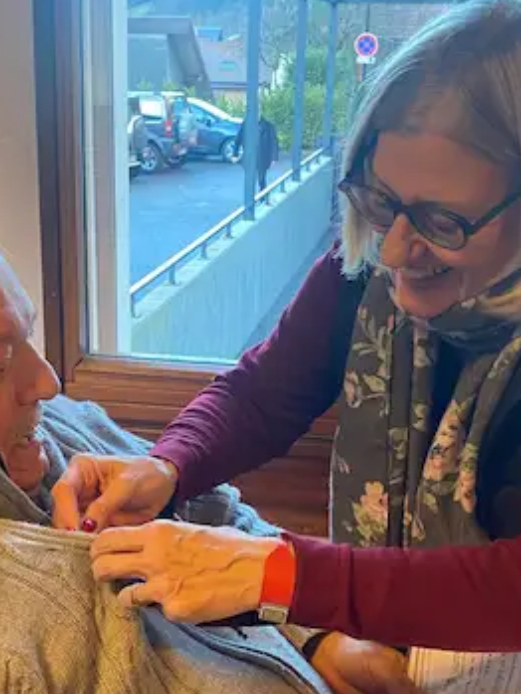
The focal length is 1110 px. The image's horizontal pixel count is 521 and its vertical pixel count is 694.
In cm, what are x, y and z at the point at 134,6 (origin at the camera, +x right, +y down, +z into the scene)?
(-20, -53, 178)

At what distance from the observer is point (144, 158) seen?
1872 mm

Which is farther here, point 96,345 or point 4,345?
point 96,345

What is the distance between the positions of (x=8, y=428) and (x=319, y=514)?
0.83 metres

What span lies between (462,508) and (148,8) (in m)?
0.99

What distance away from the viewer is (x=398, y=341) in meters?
1.29

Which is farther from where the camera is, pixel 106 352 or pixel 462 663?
pixel 106 352

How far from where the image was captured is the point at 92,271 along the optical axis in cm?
180

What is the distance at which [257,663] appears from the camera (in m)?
1.15

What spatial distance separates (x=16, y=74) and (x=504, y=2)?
2.60 feet

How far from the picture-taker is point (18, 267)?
1738mm

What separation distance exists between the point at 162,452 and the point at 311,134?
27.3 inches

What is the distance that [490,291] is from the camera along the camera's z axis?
1.15 meters

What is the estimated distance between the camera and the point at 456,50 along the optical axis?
112 centimetres

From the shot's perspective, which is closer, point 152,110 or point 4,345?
point 4,345

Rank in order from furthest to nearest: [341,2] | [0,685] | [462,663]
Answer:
1. [341,2]
2. [462,663]
3. [0,685]

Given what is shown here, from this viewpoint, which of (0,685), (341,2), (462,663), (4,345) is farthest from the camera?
(341,2)

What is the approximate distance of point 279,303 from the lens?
1806mm

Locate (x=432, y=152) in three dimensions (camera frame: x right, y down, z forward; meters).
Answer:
(0.17, -0.19, 1.11)

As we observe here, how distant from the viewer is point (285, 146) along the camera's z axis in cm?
187

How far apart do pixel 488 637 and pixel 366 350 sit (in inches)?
15.3

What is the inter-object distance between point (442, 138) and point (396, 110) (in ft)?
0.19

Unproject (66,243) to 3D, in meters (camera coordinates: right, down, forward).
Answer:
(-0.30, -0.16, 1.72)
